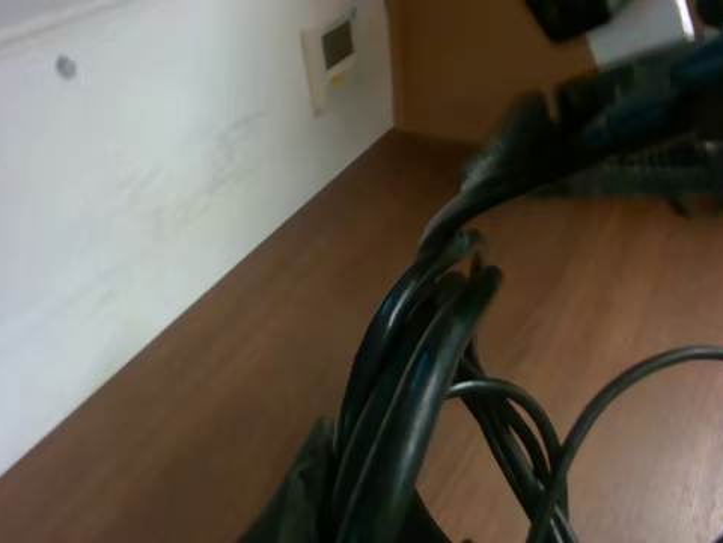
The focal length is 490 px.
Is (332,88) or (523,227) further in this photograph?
(332,88)

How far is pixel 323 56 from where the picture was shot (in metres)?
0.747

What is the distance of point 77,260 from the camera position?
1.699 feet

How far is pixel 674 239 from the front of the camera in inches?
26.80

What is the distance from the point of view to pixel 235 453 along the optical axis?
50.9 cm

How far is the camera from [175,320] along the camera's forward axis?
2.167 ft

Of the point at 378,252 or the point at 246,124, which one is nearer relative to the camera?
the point at 246,124

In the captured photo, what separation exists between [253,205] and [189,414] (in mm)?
314

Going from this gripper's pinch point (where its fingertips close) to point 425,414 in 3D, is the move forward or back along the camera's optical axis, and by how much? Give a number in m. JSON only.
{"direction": "back", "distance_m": 0.019}

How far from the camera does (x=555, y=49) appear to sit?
30.05 inches

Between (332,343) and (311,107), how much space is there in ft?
1.253

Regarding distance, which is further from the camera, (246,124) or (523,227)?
(523,227)

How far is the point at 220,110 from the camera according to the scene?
2.038 ft

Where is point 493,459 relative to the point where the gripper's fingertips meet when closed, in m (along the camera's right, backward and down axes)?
(0.130, -0.381, 0.149)

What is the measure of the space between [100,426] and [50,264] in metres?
0.192

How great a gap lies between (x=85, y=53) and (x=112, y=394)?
0.376m

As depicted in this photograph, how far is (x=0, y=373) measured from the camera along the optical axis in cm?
48.5

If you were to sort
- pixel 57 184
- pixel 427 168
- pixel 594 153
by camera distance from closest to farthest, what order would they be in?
1. pixel 594 153
2. pixel 57 184
3. pixel 427 168

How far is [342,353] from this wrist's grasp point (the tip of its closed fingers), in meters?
0.501

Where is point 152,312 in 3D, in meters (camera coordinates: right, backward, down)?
(-0.269, -0.626, 0.053)

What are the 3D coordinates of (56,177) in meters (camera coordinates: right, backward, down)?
(-0.299, -0.474, -0.092)

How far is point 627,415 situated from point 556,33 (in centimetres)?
39.7

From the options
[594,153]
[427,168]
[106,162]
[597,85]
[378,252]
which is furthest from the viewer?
[427,168]

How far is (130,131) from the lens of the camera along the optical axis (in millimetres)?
525

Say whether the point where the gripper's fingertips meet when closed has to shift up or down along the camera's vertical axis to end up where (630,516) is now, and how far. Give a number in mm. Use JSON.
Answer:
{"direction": "down", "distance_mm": 181}

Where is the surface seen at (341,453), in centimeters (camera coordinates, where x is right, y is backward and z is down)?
(-0.3, -7.8, 2.9)

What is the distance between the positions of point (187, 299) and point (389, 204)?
13.78 inches
